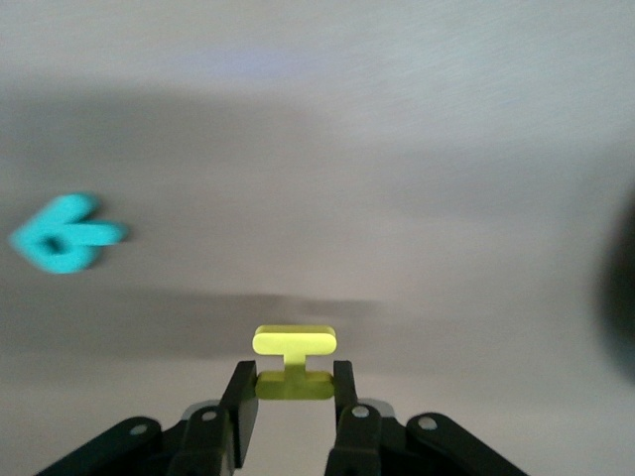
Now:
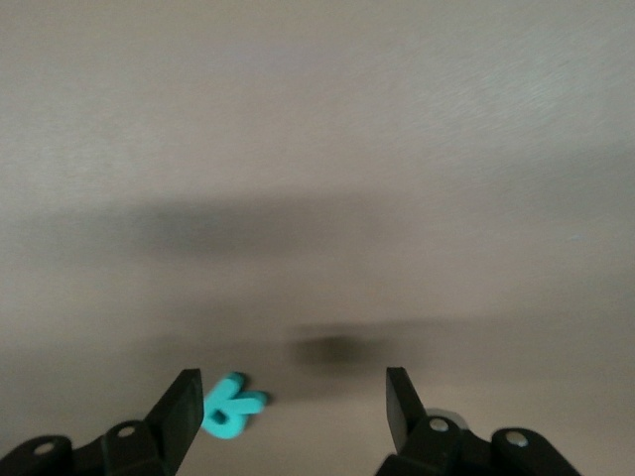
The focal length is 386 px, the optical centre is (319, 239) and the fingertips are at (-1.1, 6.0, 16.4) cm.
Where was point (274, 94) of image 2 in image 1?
out of view
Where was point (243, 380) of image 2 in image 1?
[96, 205]
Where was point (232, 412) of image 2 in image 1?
[74, 241]
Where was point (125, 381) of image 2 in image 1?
out of view
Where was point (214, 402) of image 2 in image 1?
[46, 225]
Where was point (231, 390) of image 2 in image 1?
[76, 212]
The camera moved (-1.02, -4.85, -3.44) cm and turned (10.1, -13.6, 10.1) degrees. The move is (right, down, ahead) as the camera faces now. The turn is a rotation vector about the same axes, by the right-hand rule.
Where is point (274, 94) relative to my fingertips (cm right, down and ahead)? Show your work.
Same point in image 1: out of view, so can't triangulate
Depth by eye ≈ 17.8 cm
Right of the camera = (x − centre x) × depth / focal length = (274 − 319) × 17.8 / 386 = -2.1 cm
Down from the camera = (y − centre y) × depth / focal length = (94 − 239) × 17.8 / 386 = -6.7 cm
From the fingertips = (right, down, depth) − fingertips = (-2.1, -6.7, 17.8) − (-1.1, 6.0, 16.4) = (-1.0, -12.7, 1.4) cm
Between the fingers? no
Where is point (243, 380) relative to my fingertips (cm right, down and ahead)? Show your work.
Same point in image 1: (96, 205)
Lens distortion: small
Corrected for the turn = (96, 205) rotated by (-10.1, 13.6, -10.1) degrees = (207, 302)
Shift in y = 302 − 380 = -78 px
Pixels from centre = 302 − 239 = 63 px
Depth = (focal length × move down − pixels from centre × move ahead) / shift = (386 × (-4.85) − 63 × (-3.44)) / (-78) = (-1872.1 − (-216.72)) / (-78) = -1655.38 / (-78) = 21.2 cm
Right of the camera = (x − centre x) × depth / focal length = (243 − 319) × 21.2 / 386 = -4.2 cm
Down from the camera = (y − centre y) × depth / focal length = (380 − 239) × 21.2 / 386 = 7.7 cm
From the fingertips = (right, down, depth) − fingertips = (-4.2, 7.7, 21.2) − (-1.1, 6.0, 16.4) = (-3.1, 1.7, 4.8) cm
Between the fingers? no
